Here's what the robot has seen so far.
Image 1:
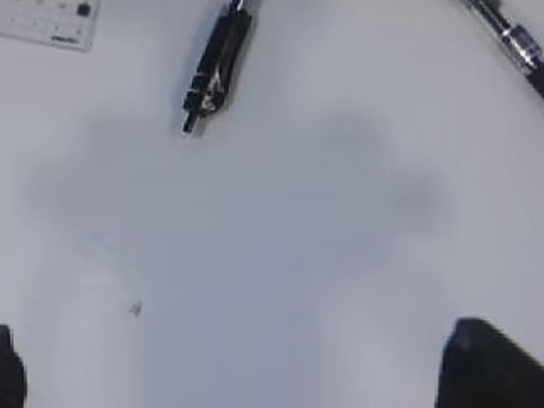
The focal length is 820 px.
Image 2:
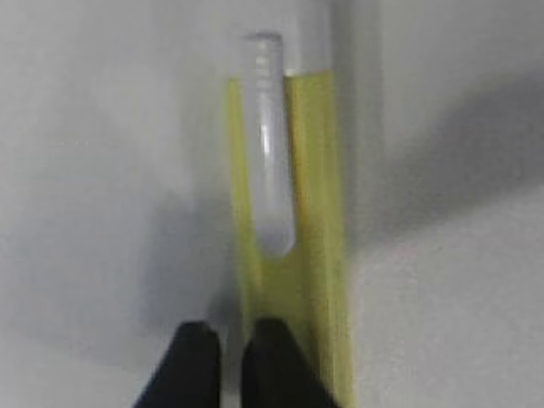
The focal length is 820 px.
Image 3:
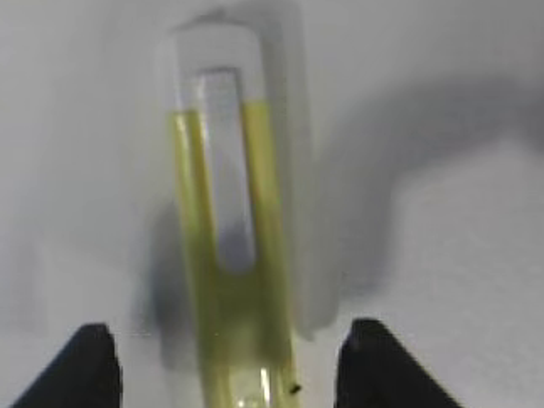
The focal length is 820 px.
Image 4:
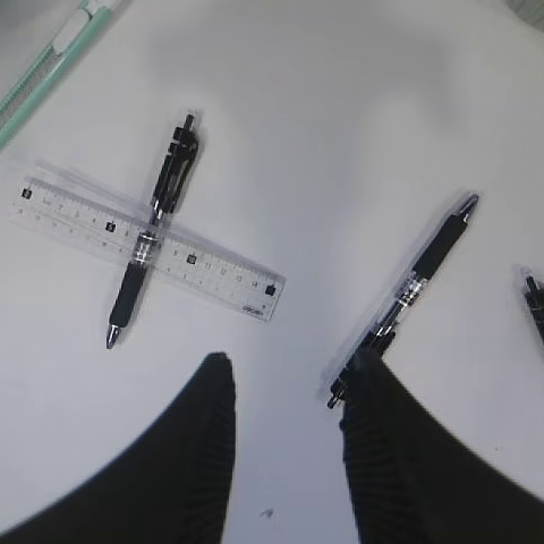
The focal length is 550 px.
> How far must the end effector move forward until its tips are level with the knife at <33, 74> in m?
0.254 m.
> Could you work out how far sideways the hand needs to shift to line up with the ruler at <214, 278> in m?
Left: 0.038 m.
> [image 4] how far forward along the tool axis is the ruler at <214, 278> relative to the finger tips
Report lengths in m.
0.198 m.
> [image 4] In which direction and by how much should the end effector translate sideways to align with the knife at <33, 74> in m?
Left: 0.146 m.
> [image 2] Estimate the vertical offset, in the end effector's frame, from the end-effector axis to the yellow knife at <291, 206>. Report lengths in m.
Up: 0.019 m.
